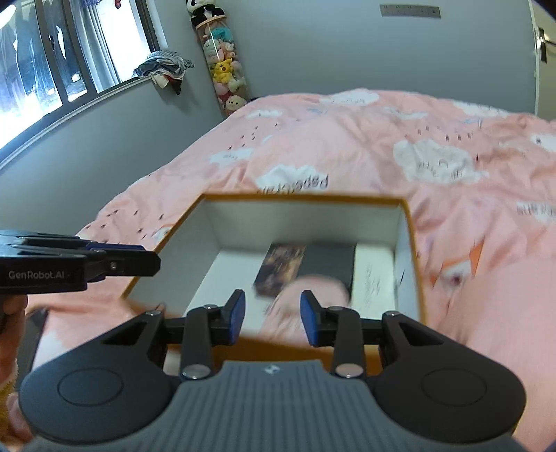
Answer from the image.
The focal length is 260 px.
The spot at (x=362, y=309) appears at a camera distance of 29.3 centimeters.
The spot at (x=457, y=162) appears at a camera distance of 47.1 centimeters.
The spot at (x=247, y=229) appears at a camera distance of 42.0 centimeters.
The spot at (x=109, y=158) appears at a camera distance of 132.0 centimeters.
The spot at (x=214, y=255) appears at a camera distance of 44.7 centimeters.
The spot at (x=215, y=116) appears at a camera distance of 209.4 centimeters.
